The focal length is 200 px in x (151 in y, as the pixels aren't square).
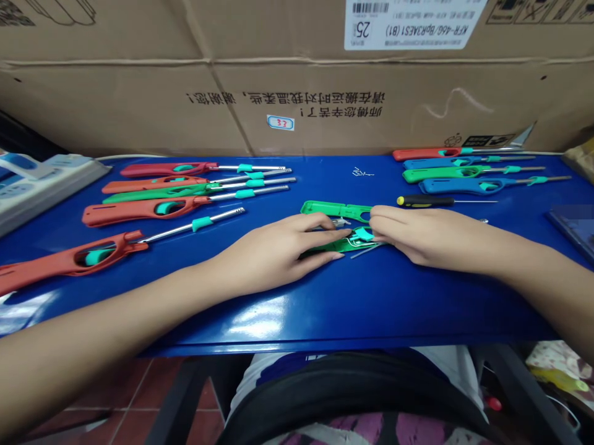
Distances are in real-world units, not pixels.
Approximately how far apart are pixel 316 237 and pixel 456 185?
0.844ft

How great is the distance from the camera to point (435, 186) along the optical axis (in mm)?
273

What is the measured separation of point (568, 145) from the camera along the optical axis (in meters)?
0.304

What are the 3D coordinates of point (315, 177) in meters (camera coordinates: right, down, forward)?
(0.036, -0.106, 0.349)

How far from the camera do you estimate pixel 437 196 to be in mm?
261

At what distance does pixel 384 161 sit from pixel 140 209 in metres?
0.404

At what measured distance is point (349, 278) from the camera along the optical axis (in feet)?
0.774

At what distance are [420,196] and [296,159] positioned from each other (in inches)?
10.09

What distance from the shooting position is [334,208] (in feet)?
0.946

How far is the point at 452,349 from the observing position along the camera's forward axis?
0.974 feet

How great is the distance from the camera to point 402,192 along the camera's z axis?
11.96 inches

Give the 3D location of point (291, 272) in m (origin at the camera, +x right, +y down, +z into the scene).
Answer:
(-0.003, 0.064, 0.194)

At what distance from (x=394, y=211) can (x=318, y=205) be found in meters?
0.132

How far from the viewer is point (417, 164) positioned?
31.9cm

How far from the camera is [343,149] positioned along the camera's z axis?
0.377 metres

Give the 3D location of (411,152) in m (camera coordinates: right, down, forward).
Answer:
(0.218, -0.176, 0.344)
